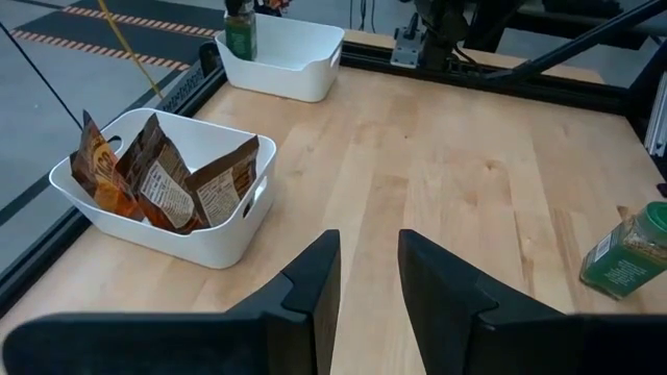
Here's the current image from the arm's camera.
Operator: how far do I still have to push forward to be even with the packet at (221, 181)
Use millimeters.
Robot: It's 192 mm.
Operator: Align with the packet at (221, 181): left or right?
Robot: That's left.
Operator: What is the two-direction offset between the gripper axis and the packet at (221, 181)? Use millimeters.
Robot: You'd move 114 mm to the left and 40 mm down.
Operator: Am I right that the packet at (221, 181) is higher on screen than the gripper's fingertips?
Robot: Yes.
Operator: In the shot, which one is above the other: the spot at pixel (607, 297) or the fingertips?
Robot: The fingertips appear above the spot at pixel (607, 297) in the shot.
